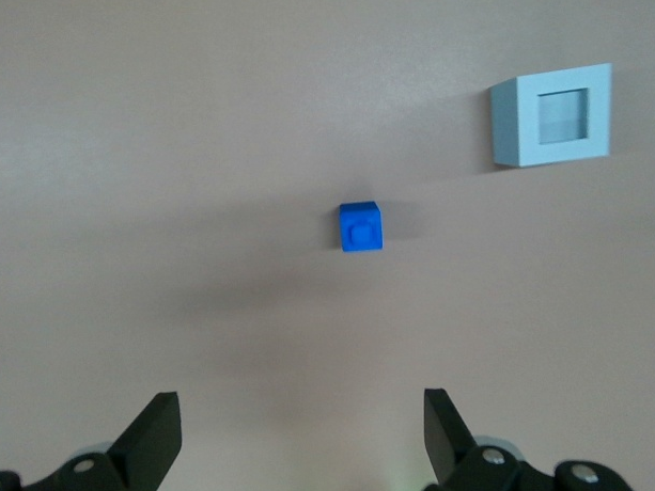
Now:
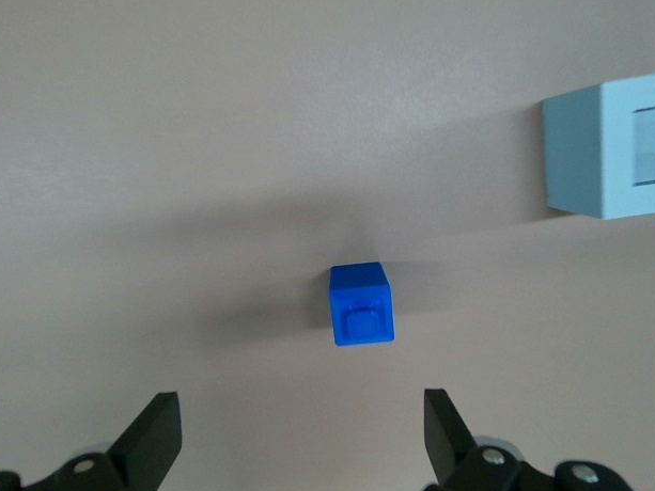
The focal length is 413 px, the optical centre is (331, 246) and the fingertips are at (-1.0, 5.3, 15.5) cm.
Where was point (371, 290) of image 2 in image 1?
[367, 213]
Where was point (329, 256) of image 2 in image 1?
[338, 196]
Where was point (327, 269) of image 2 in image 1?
[337, 206]
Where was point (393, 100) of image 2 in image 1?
[386, 85]
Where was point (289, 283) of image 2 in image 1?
[309, 217]
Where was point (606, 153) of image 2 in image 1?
[520, 122]
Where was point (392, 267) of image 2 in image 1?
[383, 205]
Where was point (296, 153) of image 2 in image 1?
[316, 121]
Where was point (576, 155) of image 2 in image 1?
[506, 124]
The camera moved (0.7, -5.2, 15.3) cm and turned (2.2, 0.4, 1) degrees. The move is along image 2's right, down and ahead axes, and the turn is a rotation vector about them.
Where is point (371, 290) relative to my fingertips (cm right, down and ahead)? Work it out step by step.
In image 1: (367, 213)
Lens distortion: small
Without the rotation = (367, 213) rotated by (-2.2, -0.4, -1) degrees = (364, 228)
Parallax in y = 228 - 290 = -62 px
Pixels from centre = 228 - 246 = -18 px
Depth = (focal length · move down - pixels from centre · move ahead) / parallax = (413 · (-5.2) - (-18) · 15.3) / (-62) = (-2147.6 - (-275.4)) / (-62) = -1872.2 / (-62) = 30.2 cm
Right of the camera = (x - centre x) · depth / focal length = (371 - 331) · 30.2 / 413 = 2.9 cm
Down from the camera = (y - centre y) · depth / focal length = (290 - 246) · 30.2 / 413 = 3.2 cm
From the fingertips = (right, down, depth) - fingertips = (2.9, 3.2, 30.2) - (-1.0, 5.3, 15.5) = (3.9, -2.1, 14.7) cm
Between the fingers? no
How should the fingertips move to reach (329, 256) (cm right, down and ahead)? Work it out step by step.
In image 1: (338, 196)
Lens distortion: small
Without the rotation = (338, 196) rotated by (-2.2, -0.4, -1) degrees = (334, 212)
Parallax in y = 212 - 256 = -44 px
Pixels from centre = 212 - 246 = -34 px
Depth = (focal length · move down - pixels from centre · move ahead) / parallax = (413 · (-5.2) - (-34) · 15.3) / (-44) = (-2147.6 - (-520.2)) / (-44) = -1627.4 / (-44) = 37.0 cm
Right of the camera = (x - centre x) · depth / focal length = (329 - 331) · 37.0 / 413 = -0.2 cm
Down from the camera = (y - centre y) · depth / focal length = (256 - 246) · 37.0 / 413 = 0.9 cm
From the fingertips = (right, down, depth) - fingertips = (-0.2, 0.9, 37.0) - (-1.0, 5.3, 15.5) = (0.8, -4.4, 21.5) cm
Between the fingers? no
